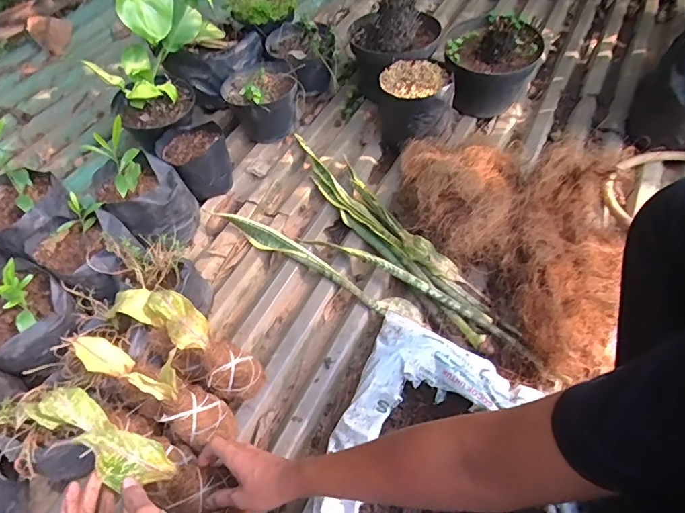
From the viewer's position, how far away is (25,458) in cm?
58.3

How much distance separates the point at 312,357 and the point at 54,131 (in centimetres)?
85.8

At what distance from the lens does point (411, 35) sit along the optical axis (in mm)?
982

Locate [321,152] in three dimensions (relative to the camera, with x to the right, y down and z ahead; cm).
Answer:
(-4.8, -24.0, 102.4)

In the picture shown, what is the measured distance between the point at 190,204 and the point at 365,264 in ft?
1.17

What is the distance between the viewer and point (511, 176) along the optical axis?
791mm

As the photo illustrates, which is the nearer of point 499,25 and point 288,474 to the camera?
point 288,474

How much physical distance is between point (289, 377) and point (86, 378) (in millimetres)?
294

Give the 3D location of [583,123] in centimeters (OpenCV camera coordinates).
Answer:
(54.6, -30.1, 100.1)

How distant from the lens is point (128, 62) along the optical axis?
88.0 cm

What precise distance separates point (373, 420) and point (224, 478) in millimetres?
217

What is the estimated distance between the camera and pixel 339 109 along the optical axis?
1.05 meters

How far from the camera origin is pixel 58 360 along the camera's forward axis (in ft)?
2.19

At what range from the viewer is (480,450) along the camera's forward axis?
355 millimetres

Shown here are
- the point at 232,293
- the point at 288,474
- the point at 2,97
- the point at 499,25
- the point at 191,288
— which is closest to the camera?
the point at 288,474

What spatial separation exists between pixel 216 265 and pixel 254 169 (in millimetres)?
265

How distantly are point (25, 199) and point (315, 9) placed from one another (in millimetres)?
982

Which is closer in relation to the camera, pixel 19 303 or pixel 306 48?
pixel 19 303

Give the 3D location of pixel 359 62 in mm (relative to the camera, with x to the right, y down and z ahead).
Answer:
(40, -445, 1012)

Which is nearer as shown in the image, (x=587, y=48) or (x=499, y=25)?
(x=499, y=25)

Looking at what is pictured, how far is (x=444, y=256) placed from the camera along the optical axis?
78.9 centimetres

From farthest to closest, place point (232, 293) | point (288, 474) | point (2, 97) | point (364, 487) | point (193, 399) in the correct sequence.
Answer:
point (2, 97)
point (232, 293)
point (193, 399)
point (288, 474)
point (364, 487)

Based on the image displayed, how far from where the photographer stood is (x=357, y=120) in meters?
1.07
